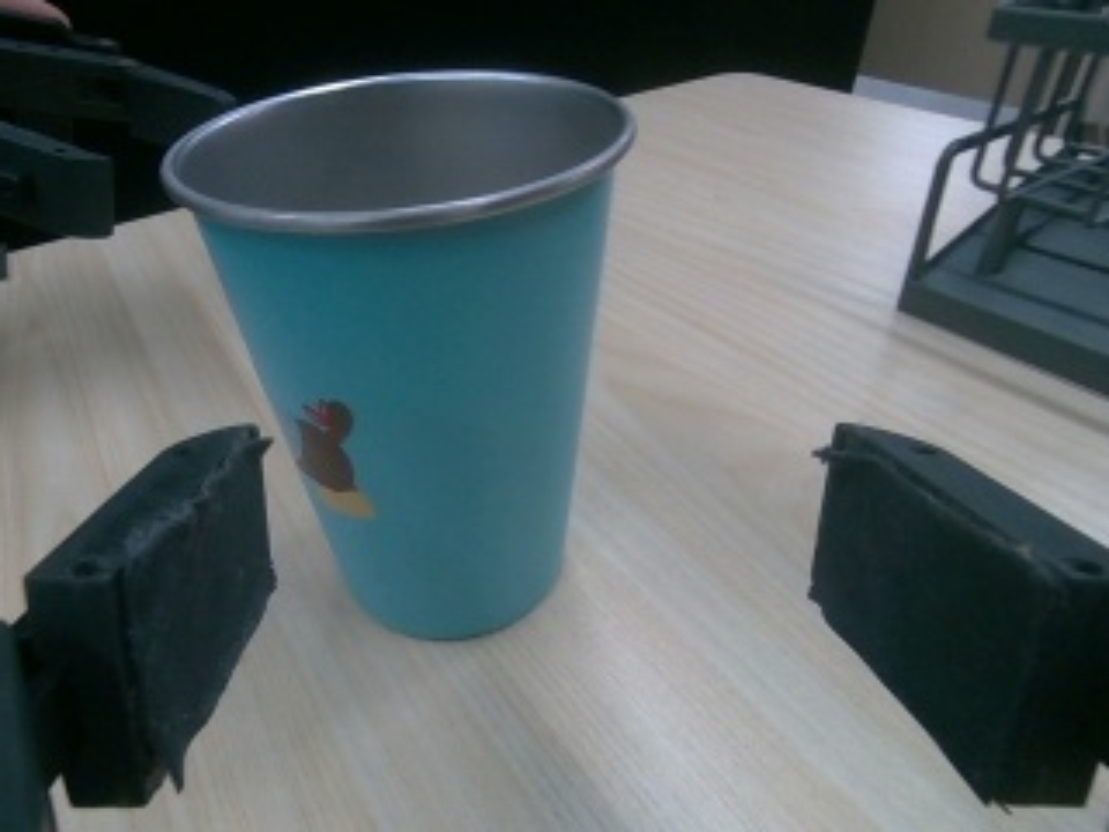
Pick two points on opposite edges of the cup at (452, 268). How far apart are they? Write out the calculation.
Actual size ≈ 11.4 cm
Edges: (365, 76), (567, 521)
Apparent size = sqrt((567 - 365)^2 + (521 - 76)^2) = 489 px
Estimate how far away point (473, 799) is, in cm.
15.5
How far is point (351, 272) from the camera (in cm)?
11.7
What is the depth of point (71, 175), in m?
0.197
